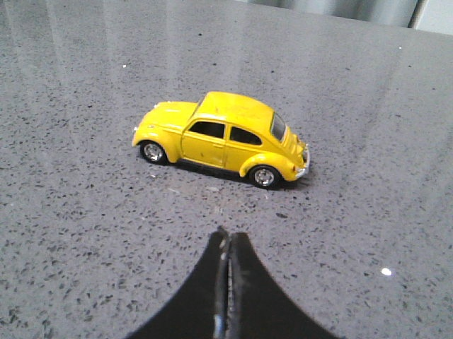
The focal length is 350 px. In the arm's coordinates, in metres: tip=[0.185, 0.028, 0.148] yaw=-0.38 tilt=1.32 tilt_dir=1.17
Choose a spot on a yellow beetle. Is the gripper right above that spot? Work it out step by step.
Yellow beetle: pixel (231, 132)
Going straight down, the gripper lands at: (222, 322)
Gap right in the picture ≈ 0.003 m
Gap up in the picture ≈ 0.093 m
Picture right, in the arm's axes = (cos(yaw), sin(yaw)) = (cos(-0.38), sin(-0.38)) = (0.929, -0.371)
Picture up, in the arm's axes = (-sin(yaw), cos(yaw)) = (0.371, 0.929)
Move = gap right · picture right + gap up · picture up = 0.003 · (0.929, -0.371) + 0.093 · (0.371, 0.929) = (0.037, 0.085) m
New position = tip + move = (0.185, 0.028) + (0.037, 0.085) = (0.222, 0.113) m
Length of the move = √(0.037² + 0.085²) = 0.093 m
Lined up (within 0.02 m)? 0.093 ≥ 0.02, so no
